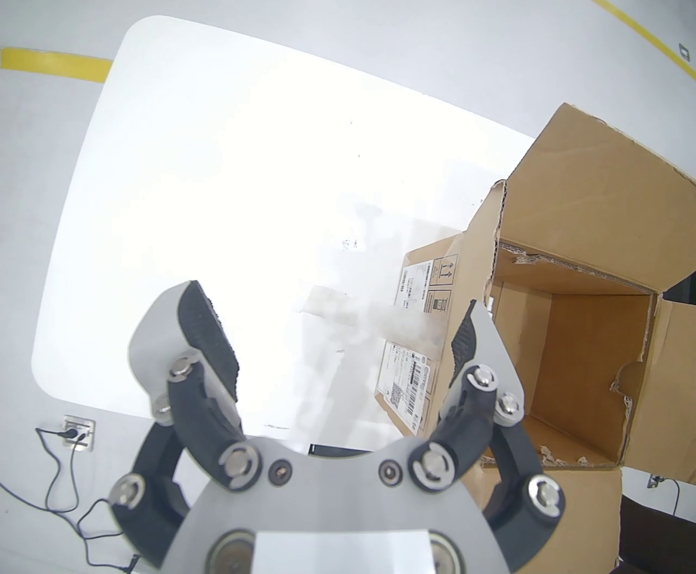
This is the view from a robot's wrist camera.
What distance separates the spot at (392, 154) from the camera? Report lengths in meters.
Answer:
0.414 m
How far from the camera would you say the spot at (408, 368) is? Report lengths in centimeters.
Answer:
31.8 cm
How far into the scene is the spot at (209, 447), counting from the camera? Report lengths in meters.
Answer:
0.062 m
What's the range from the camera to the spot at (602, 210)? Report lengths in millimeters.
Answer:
228 mm
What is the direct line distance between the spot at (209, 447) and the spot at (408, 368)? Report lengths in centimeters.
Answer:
28.8 cm
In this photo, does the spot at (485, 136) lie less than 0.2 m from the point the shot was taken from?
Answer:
No
